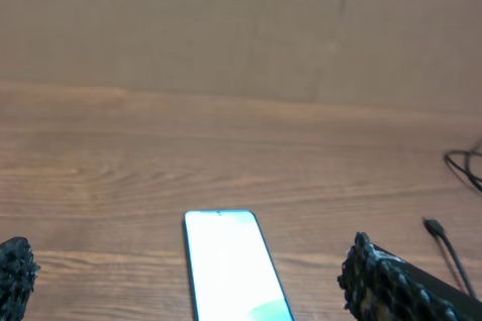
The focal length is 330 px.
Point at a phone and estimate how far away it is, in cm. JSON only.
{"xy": [237, 290], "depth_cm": 26.8}
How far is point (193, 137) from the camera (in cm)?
48.4
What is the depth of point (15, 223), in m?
0.313
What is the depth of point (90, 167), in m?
0.399
